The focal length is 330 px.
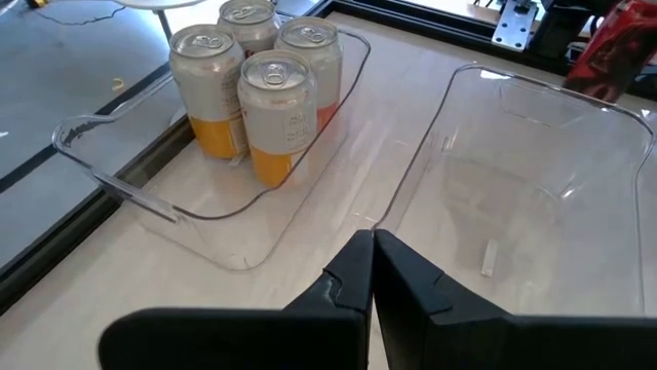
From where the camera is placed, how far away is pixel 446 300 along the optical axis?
61 mm

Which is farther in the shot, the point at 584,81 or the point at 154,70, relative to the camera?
the point at 154,70

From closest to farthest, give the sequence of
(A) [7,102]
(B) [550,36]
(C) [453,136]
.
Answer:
(C) [453,136], (B) [550,36], (A) [7,102]

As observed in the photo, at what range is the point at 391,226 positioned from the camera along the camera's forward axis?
33.1 cm

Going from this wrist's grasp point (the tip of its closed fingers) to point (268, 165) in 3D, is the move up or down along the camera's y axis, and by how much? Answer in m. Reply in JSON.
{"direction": "up", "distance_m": 0.040}

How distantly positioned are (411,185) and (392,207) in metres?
0.04

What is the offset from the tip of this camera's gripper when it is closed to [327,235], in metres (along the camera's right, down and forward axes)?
(-0.014, 0.026, 0.211)

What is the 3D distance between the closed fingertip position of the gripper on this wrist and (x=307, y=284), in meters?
0.20

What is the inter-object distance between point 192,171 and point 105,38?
2365 mm

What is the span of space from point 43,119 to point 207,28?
74.40 inches

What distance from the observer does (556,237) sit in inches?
13.08

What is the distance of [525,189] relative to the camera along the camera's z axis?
369 millimetres

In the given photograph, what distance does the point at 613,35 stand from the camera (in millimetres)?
389

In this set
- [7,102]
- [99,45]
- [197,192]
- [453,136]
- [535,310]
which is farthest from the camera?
[99,45]

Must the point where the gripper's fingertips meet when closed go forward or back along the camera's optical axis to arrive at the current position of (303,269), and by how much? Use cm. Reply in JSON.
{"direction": "forward", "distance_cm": 19.0}

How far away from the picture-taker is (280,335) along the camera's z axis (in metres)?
0.03

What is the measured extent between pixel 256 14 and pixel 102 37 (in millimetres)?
2393

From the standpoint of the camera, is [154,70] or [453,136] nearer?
[453,136]

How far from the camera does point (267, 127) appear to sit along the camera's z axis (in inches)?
10.78

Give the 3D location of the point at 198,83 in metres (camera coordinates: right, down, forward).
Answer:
(-0.113, -0.089, 0.280)

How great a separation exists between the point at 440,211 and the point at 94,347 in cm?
32.6

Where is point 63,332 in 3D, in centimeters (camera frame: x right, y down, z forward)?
(-21.1, 11.3, 25.9)

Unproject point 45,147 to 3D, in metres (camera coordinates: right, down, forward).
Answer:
(-1.327, -0.190, 1.525)

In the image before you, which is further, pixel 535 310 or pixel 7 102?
pixel 7 102

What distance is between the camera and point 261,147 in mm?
293

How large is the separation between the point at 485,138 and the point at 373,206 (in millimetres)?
174

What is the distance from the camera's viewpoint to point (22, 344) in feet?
0.83
